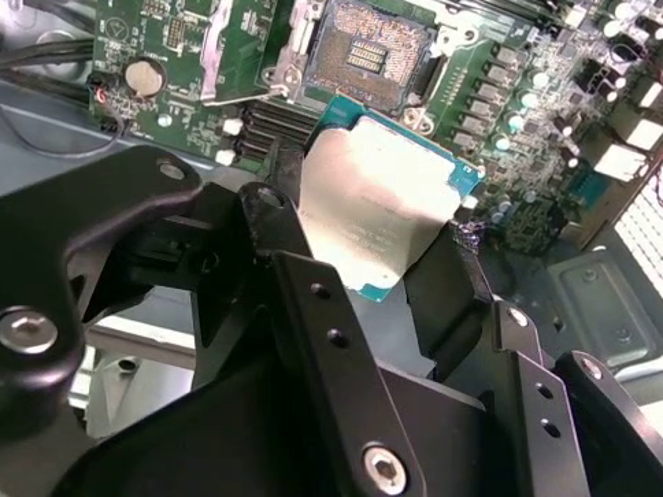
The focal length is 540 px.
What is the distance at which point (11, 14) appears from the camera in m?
0.297

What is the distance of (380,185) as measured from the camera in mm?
142

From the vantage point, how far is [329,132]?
0.140 m

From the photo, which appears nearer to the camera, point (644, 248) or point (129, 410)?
point (644, 248)

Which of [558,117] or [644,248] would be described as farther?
[558,117]

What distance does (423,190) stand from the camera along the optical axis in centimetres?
14.3

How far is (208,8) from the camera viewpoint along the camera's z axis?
0.279 m

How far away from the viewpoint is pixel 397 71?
295 millimetres

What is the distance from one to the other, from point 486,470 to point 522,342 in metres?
0.037

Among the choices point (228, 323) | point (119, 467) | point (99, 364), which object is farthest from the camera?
point (99, 364)

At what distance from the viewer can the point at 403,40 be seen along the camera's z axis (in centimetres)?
28.4

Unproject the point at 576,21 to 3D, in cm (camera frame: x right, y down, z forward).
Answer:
(12.0, -11.1, 26.1)

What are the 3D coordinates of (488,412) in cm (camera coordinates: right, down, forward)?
(2.7, 2.8, 9.4)

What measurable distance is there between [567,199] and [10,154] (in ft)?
1.059

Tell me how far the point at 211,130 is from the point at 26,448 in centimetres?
27.8

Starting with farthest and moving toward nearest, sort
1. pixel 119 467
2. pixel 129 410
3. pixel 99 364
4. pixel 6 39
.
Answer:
1. pixel 99 364
2. pixel 129 410
3. pixel 6 39
4. pixel 119 467

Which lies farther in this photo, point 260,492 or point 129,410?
point 129,410

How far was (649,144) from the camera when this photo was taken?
11.33 inches

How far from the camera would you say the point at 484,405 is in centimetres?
9.6

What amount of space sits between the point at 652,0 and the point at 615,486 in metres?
0.267

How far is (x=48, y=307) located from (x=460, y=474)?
0.198 ft

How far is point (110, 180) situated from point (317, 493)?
0.204ft

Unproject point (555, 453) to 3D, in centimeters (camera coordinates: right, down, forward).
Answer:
(3.3, 3.1, 8.1)
